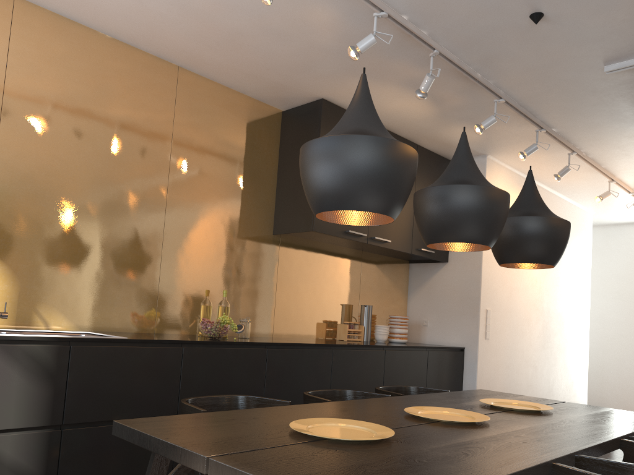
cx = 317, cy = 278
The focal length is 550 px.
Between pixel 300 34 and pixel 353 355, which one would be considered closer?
pixel 300 34

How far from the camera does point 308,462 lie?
143cm

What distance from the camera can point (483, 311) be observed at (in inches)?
209

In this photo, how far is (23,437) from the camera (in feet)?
8.23

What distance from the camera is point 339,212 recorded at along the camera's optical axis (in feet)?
6.74

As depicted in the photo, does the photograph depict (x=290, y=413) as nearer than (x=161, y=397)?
Yes

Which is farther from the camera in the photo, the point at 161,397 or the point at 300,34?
the point at 300,34

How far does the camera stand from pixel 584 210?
24.1ft

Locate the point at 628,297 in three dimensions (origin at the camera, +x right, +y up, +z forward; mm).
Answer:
(4555, -280, 8001)

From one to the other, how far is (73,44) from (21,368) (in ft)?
6.73

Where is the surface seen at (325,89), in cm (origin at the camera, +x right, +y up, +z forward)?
(7, 143, 412)

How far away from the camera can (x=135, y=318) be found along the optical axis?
366cm

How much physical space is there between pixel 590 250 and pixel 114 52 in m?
6.49

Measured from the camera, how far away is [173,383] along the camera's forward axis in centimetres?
306

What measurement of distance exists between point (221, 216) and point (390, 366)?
5.96ft

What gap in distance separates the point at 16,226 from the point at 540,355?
544cm

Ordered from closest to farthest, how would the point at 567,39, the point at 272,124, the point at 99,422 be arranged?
1. the point at 99,422
2. the point at 567,39
3. the point at 272,124

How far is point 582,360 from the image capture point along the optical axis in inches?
286

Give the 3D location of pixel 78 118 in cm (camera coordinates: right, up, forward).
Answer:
(-147, 99, 339)

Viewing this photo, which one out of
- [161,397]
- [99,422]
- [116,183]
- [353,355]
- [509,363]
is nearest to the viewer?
[99,422]

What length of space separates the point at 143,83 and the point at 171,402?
2.15m

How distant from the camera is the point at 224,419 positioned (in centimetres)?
196

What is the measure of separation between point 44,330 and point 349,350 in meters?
2.08
